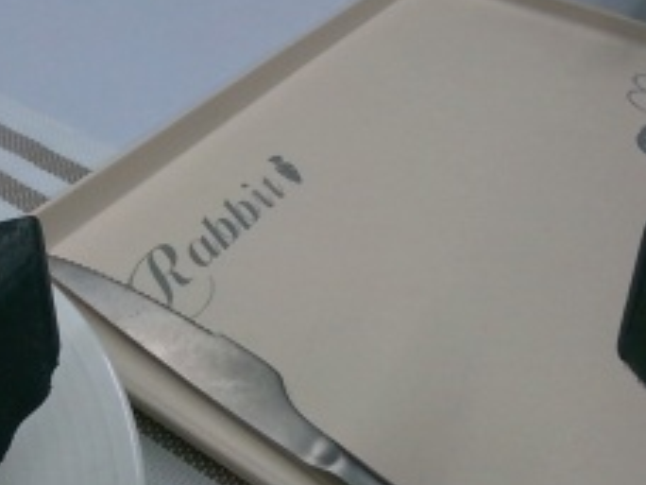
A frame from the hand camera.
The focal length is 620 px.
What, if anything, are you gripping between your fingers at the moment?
Nothing
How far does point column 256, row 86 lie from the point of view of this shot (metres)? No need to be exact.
0.30 m
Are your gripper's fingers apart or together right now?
The gripper is open, with its two dark fingers at opposite sides of the view.
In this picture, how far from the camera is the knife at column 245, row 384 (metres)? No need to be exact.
0.18 m
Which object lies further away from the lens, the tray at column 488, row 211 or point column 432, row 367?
The tray at column 488, row 211
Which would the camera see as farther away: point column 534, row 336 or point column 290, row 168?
Point column 290, row 168
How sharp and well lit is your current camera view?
The image is somewhat soft and low in resolution, with dim but usable lighting.
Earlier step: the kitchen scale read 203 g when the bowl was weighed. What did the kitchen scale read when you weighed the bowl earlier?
The scale read 203 g.
